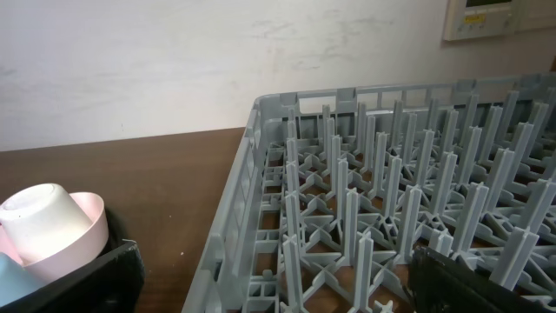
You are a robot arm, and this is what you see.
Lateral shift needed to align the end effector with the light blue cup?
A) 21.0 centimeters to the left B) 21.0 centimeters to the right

A)

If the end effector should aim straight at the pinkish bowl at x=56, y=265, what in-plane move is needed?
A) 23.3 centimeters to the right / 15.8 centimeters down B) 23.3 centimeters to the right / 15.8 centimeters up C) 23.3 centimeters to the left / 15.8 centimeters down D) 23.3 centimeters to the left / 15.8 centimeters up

C)

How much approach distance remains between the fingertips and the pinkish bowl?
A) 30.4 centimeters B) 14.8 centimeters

B)

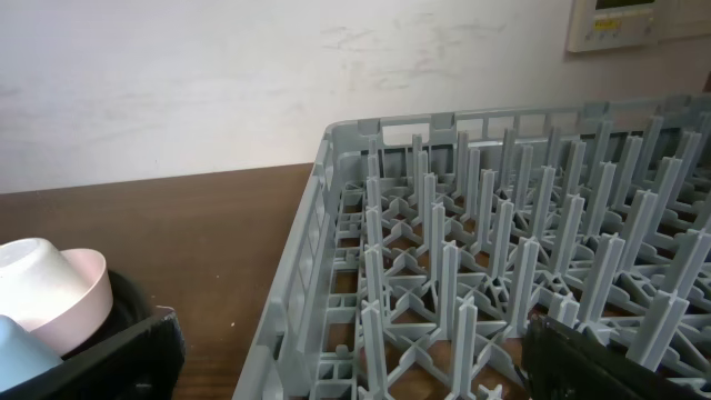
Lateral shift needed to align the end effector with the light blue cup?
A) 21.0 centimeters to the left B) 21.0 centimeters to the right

A)

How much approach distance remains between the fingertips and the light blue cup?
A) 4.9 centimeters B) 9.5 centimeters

B)

